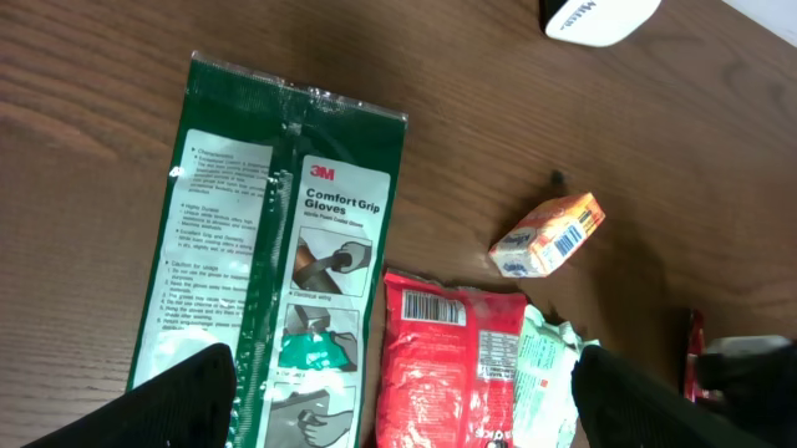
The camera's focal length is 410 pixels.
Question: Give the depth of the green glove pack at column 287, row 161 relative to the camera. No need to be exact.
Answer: The camera is 25 cm from the green glove pack at column 287, row 161.

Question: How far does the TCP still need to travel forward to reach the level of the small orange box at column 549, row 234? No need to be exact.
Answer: Roughly 18 cm ahead of the tips.

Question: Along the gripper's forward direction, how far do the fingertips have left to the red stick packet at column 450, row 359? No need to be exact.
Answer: I'd say 13 cm.

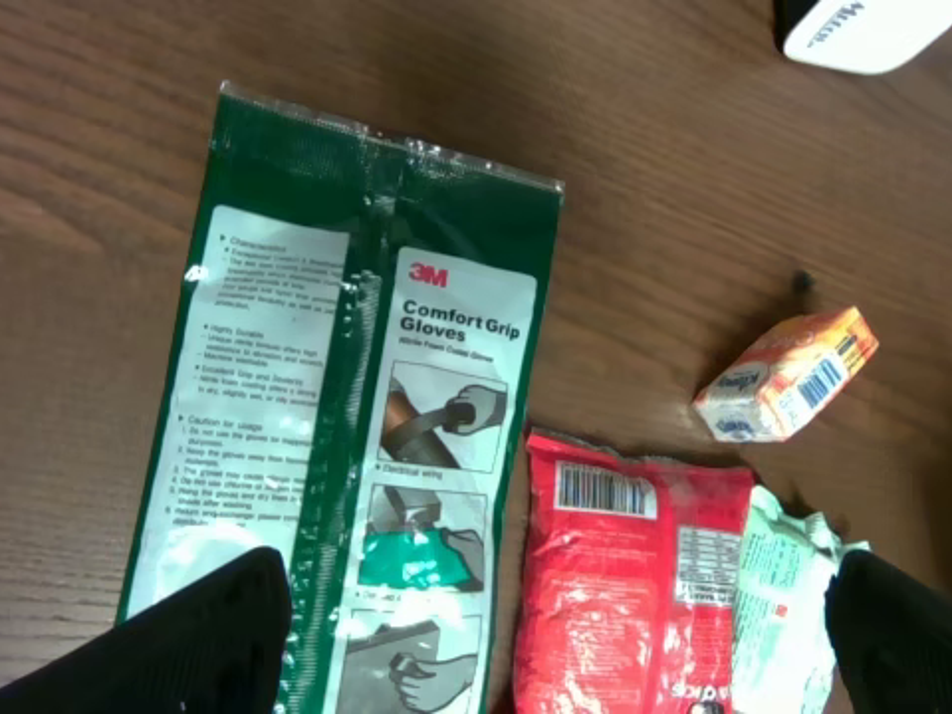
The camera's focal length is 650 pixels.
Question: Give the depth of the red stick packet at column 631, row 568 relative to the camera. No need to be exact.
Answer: The camera is 26 cm from the red stick packet at column 631, row 568.

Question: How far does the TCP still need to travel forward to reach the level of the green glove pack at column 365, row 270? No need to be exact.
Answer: Roughly 17 cm ahead of the tips.

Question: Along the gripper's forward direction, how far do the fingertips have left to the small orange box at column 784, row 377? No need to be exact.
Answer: I'd say 17 cm.

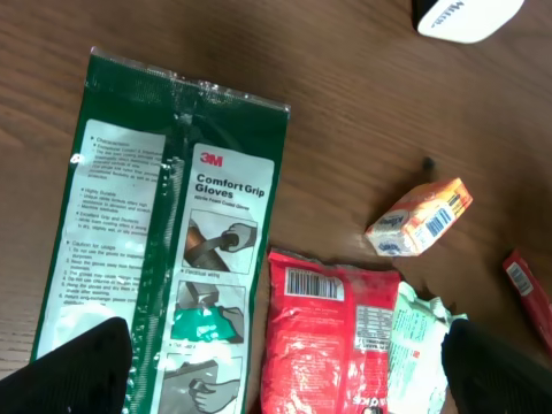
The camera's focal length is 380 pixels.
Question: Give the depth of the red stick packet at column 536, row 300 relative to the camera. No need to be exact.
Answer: The camera is 37 cm from the red stick packet at column 536, row 300.

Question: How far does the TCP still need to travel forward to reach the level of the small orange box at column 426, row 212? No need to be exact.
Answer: Roughly 18 cm ahead of the tips.

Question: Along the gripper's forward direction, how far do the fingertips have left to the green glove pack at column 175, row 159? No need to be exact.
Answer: I'd say 17 cm.

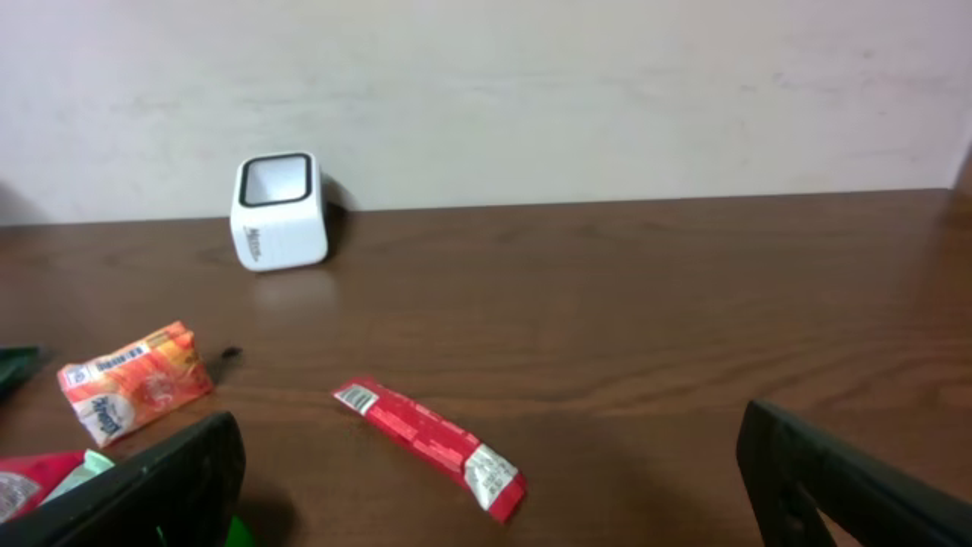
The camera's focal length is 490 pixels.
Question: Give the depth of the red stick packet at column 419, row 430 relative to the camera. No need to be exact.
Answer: The camera is 29 cm from the red stick packet at column 419, row 430.

